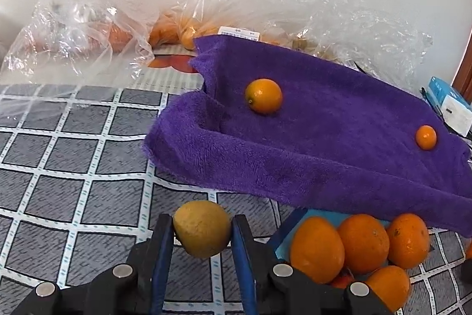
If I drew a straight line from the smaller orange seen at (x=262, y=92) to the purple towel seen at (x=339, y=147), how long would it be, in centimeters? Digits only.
9

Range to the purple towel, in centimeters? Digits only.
21

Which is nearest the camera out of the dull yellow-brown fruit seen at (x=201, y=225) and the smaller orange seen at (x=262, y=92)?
dull yellow-brown fruit

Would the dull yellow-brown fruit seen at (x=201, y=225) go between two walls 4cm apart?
Yes

